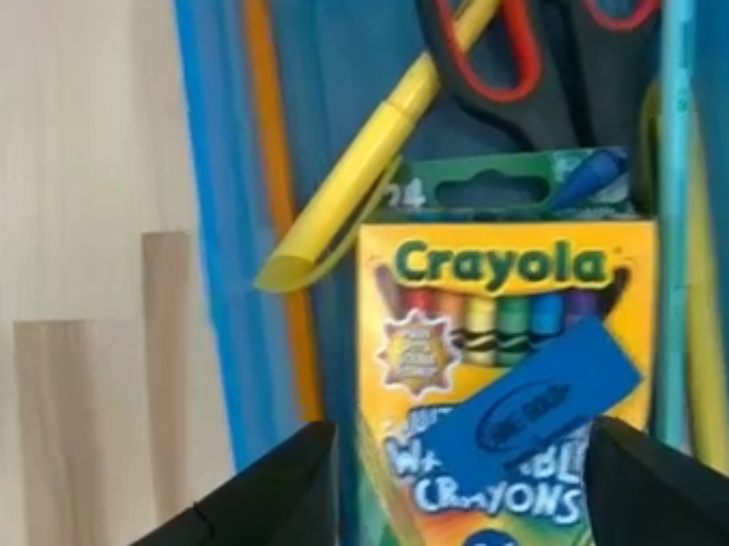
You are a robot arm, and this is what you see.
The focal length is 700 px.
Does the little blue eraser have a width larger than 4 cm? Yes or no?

no

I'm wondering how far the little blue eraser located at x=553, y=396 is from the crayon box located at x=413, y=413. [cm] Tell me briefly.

I'd say 3.5 cm.

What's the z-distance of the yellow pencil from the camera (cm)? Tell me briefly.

Somewhere near 19.3 cm.

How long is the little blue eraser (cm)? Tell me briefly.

Around 5.1 cm long.

